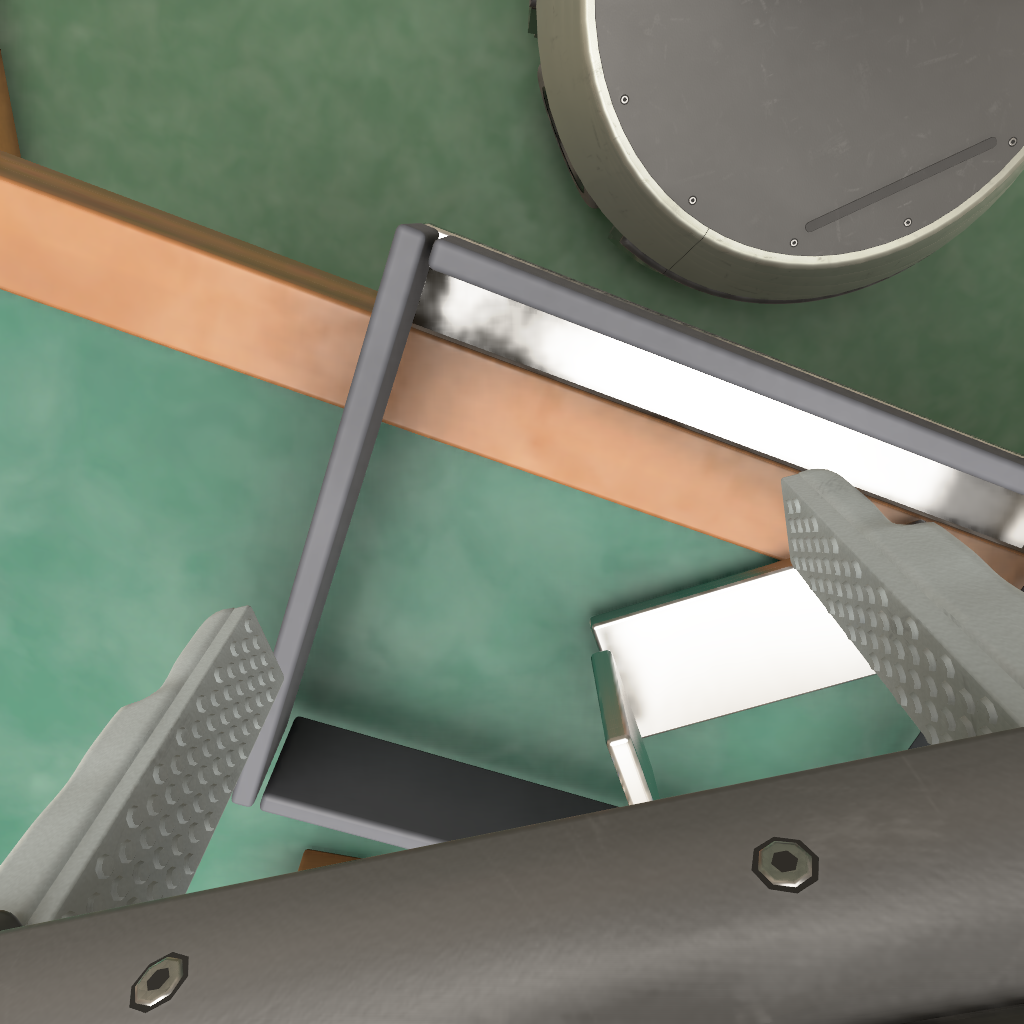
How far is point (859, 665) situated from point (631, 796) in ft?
0.389

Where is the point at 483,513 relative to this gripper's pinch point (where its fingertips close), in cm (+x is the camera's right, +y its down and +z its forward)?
(-1.2, -1.4, 11.9)

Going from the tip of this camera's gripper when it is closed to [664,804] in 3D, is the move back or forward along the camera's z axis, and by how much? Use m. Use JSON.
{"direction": "back", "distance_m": 0.090}

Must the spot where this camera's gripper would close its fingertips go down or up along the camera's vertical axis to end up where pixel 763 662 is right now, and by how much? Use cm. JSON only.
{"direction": "down", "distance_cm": 4.4}

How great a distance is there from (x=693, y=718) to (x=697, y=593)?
0.058 meters

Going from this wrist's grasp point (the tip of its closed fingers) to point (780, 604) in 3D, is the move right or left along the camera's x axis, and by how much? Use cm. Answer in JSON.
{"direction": "right", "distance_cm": 10.1}

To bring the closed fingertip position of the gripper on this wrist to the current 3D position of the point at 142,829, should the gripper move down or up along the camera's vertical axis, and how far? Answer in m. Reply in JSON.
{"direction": "down", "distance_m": 0.031}

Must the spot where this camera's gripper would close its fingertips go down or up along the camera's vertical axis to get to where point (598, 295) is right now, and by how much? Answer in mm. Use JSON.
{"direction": "up", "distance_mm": 78}

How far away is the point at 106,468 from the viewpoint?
262 millimetres

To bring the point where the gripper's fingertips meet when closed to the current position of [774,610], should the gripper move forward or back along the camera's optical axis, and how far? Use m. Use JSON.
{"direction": "forward", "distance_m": 0.124}

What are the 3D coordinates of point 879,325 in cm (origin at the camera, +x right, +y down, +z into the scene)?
(51.0, -25.9, 100.9)

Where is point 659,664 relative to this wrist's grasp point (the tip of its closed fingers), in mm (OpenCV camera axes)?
(57, 45, 134)

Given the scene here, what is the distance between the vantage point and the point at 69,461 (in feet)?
0.857

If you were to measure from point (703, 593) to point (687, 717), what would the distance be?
57 mm

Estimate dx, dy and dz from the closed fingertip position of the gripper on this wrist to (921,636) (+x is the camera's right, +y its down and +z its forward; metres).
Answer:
(0.052, 0.001, -0.057)

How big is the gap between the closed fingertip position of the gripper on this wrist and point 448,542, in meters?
0.126

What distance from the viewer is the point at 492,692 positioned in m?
0.301

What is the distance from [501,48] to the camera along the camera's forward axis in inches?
34.64

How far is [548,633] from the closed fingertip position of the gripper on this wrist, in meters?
0.143

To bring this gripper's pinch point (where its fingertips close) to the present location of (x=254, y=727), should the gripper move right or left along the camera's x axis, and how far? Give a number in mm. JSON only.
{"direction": "left", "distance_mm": 52}
